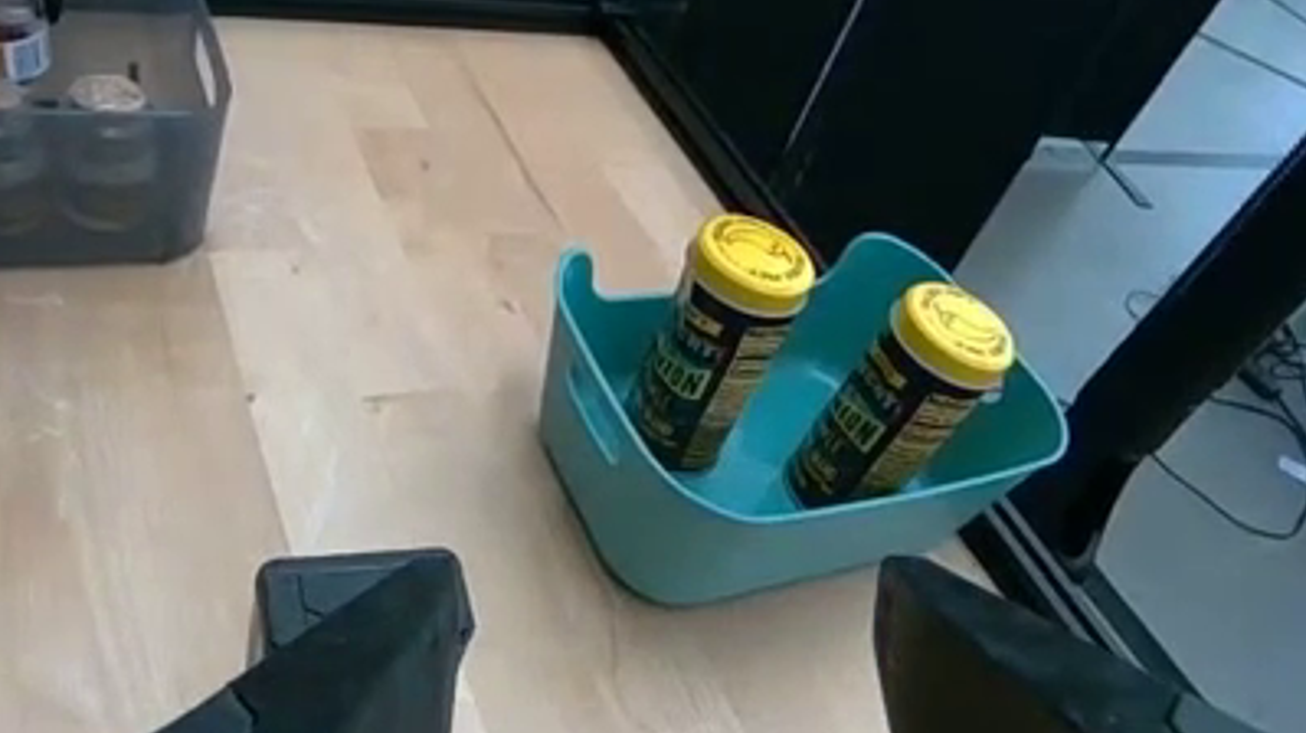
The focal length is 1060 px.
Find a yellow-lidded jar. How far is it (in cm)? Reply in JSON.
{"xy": [744, 286], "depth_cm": 39.4}
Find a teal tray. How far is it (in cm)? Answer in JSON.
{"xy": [702, 538], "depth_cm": 37.3}
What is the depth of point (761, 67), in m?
1.606
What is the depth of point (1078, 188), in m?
2.851
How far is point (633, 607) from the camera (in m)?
0.415
